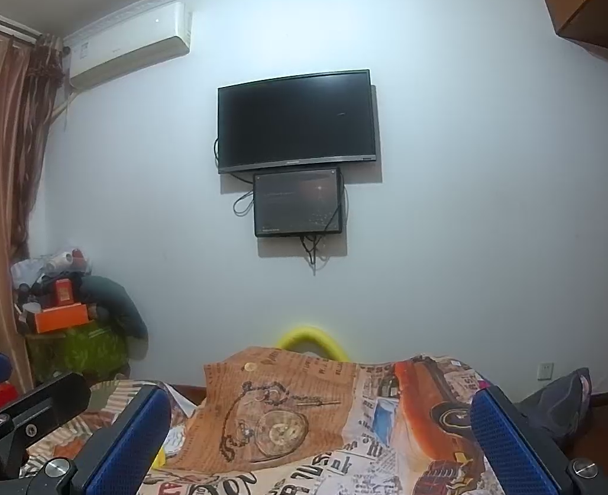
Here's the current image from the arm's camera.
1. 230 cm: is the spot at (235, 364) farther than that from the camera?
no
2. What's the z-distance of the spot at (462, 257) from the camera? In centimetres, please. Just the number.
155.1
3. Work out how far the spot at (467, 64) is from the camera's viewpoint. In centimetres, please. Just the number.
150.7
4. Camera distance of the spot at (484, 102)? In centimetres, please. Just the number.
150.1
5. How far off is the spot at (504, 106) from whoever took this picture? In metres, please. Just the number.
1.482
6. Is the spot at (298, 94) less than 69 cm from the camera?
no
